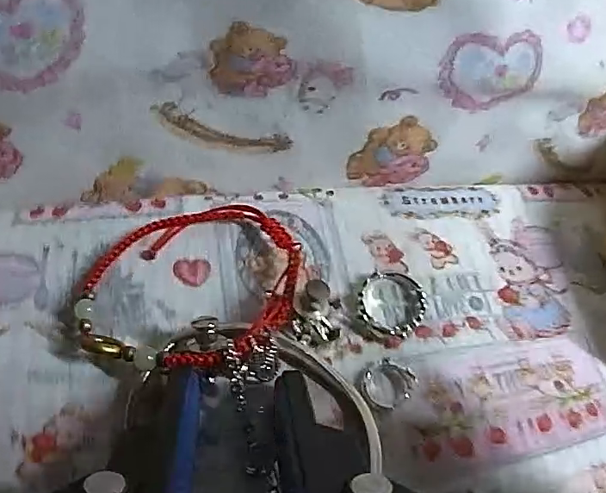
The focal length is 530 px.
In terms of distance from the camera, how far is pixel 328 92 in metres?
0.144

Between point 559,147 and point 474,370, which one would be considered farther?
point 559,147

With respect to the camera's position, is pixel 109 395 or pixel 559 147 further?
pixel 559 147

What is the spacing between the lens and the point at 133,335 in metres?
0.132

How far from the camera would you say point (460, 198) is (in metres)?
0.180

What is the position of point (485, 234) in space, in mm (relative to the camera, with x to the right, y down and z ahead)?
(62, -4, 172)

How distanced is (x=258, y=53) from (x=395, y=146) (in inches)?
2.28

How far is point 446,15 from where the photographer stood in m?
0.129

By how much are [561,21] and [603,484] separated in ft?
0.438

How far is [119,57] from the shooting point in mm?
122

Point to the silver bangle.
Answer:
[367,424]

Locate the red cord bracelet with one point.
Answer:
(199, 269)

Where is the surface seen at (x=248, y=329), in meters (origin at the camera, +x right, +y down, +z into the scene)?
(-0.014, 0.022, 0.136)

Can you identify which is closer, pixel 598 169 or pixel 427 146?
pixel 427 146

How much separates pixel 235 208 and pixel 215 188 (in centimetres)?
1.0

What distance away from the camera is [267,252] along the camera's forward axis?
0.156 meters

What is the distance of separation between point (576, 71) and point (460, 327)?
0.093 meters

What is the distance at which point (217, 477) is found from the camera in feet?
0.373

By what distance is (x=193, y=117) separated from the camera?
143 millimetres
